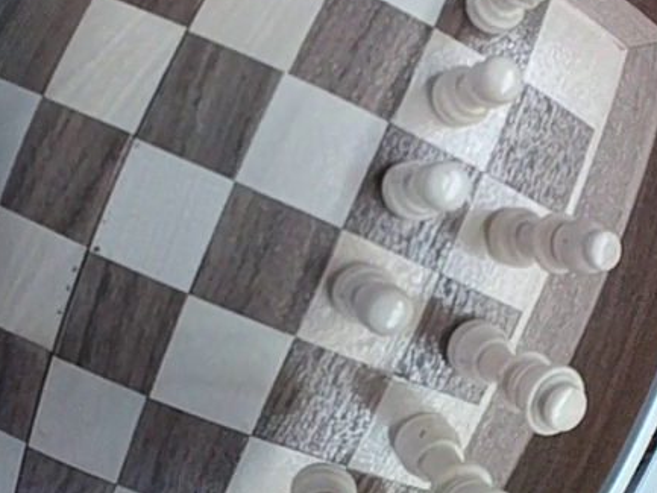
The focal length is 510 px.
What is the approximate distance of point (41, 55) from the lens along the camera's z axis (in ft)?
0.369

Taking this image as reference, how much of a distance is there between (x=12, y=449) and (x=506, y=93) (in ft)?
0.528

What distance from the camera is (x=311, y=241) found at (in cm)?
13.0

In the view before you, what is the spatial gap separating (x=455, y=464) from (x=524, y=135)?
0.091 meters

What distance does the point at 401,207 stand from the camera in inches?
4.89

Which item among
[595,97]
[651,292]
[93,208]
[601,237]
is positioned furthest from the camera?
[651,292]

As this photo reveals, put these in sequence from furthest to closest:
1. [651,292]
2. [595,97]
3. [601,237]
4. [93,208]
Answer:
[651,292] > [595,97] > [93,208] > [601,237]

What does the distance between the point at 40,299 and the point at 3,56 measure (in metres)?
0.066

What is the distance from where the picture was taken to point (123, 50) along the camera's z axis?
0.117m

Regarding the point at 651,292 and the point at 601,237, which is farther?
the point at 651,292

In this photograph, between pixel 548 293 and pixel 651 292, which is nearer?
pixel 548 293

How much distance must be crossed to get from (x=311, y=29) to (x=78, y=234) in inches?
3.13

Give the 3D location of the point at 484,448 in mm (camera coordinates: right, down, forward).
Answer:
(48, 62, 144)

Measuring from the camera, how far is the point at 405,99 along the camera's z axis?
130mm

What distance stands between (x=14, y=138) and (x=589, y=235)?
140 mm

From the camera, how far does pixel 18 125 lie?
0.113 metres

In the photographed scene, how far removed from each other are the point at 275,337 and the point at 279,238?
0.084 ft

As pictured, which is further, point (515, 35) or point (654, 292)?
point (654, 292)

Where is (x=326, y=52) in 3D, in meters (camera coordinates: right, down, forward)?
(0.000, -0.050, 0.126)

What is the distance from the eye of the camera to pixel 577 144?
0.140 m

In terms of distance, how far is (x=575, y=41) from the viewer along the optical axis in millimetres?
137

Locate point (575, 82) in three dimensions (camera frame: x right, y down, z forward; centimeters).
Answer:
(7.5, -5.0, 13.8)

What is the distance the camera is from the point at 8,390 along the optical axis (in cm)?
11.9
